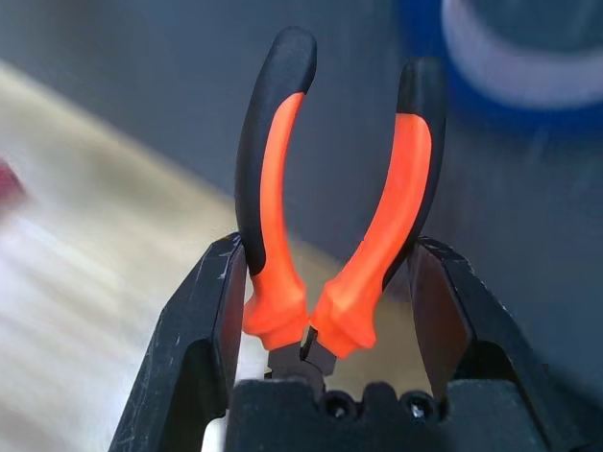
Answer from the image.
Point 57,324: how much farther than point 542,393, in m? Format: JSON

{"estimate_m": 0.161}

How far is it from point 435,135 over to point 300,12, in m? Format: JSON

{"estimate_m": 0.105}

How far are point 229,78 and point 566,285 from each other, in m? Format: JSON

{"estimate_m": 0.224}

